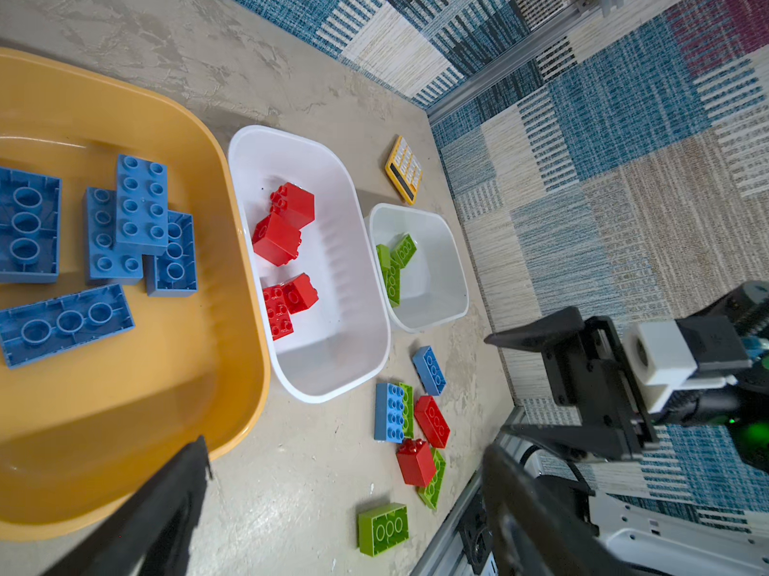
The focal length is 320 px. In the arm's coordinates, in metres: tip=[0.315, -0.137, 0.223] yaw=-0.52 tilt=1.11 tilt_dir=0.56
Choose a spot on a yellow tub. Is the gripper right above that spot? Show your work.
Yellow tub: pixel (44, 438)
Spot straight below the gripper: (146, 455)
Error right in the picture: about -0.056 m
Error up in the picture: about 0.009 m
Picture right, in the arm's axes = (cos(yaw), sin(yaw)) = (cos(-0.52), sin(-0.52)) = (0.868, -0.497)
Picture up, in the arm's axes = (-sin(yaw), cos(yaw)) = (0.497, 0.868)
Move = error right * picture right + error up * picture up = -0.056 * (0.868, -0.497) + 0.009 * (0.497, 0.868) = (-0.044, 0.036) m
Goal = tip + move = (0.315, -0.137) + (-0.044, 0.036) = (0.271, -0.101) m
Distance to move = sqrt((-0.044)^2 + 0.036^2) = 0.057 m
Lined up (within 0.02 m)? 0.057 >= 0.02, so no
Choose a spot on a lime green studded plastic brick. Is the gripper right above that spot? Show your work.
Lime green studded plastic brick: pixel (380, 522)
Spot straight below the gripper: (146, 455)
Error right in the picture: about 0.248 m
Error up in the picture: about -0.069 m
Picture right, in the arm's axes = (cos(yaw), sin(yaw)) = (cos(-0.52), sin(-0.52)) = (0.868, -0.497)
Picture up, in the arm's axes = (-sin(yaw), cos(yaw)) = (0.497, 0.868)
Move = error right * picture right + error up * picture up = 0.248 * (0.868, -0.497) + (-0.069) * (0.497, 0.868) = (0.181, -0.183) m
Goal = tip + move = (0.315, -0.137) + (0.181, -0.183) = (0.496, -0.320) m
Distance to move = sqrt(0.181^2 + (-0.183)^2) = 0.257 m
Lined up (within 0.02 m)? 0.257 >= 0.02, so no
